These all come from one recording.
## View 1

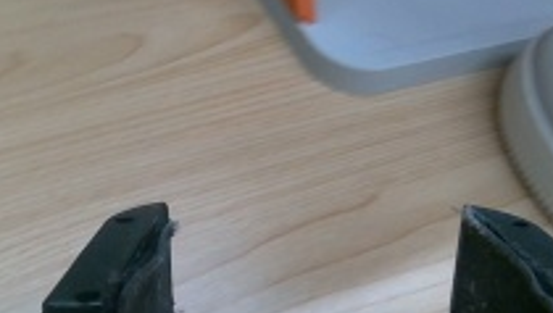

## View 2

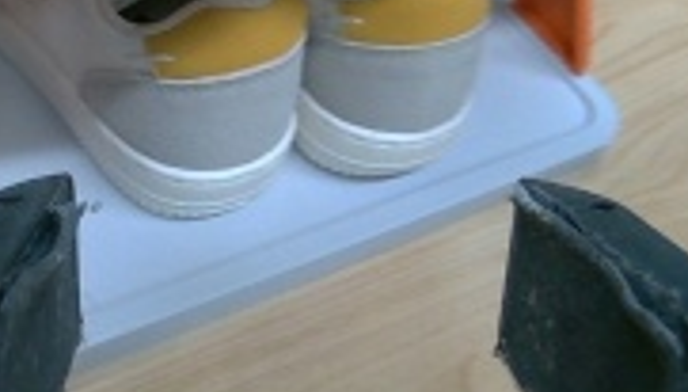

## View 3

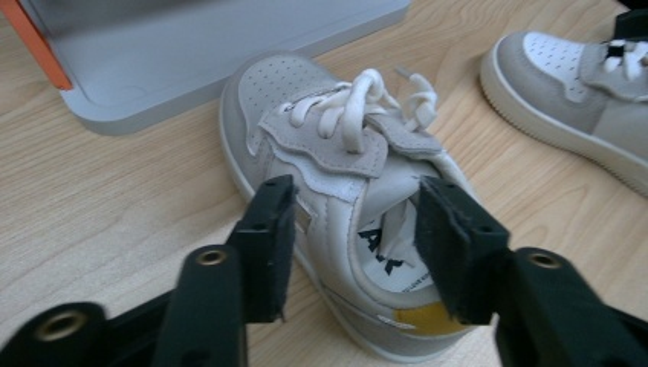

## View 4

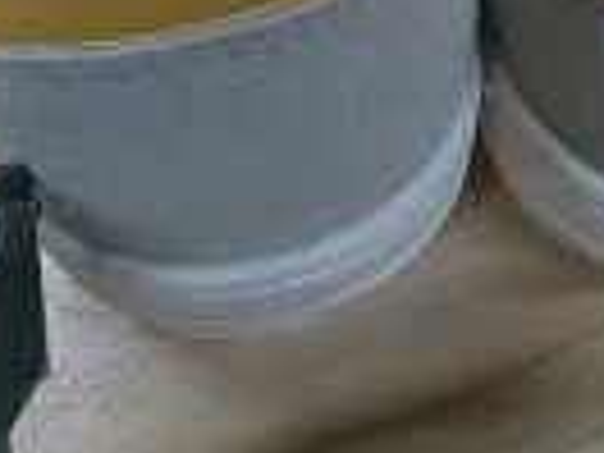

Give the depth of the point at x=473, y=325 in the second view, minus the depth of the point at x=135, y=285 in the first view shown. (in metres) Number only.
0.181
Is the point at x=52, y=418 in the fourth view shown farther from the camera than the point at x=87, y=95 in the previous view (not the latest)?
no
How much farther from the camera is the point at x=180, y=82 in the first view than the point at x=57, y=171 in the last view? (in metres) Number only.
0.121
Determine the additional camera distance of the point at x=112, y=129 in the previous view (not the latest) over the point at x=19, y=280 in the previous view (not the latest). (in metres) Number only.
0.032
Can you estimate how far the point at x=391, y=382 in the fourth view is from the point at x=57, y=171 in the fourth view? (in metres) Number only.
0.067
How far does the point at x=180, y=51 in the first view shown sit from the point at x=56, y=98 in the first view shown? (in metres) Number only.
0.049
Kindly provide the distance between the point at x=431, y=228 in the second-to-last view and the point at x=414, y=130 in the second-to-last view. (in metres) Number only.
0.042
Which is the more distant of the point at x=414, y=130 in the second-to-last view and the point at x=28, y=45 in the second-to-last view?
point at x=28, y=45 in the second-to-last view
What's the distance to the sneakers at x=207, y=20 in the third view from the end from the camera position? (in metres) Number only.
0.196
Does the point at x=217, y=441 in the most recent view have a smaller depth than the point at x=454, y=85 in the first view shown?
yes
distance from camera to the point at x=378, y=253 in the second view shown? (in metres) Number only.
0.261
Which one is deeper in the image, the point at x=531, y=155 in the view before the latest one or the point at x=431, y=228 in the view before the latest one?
point at x=531, y=155 in the view before the latest one
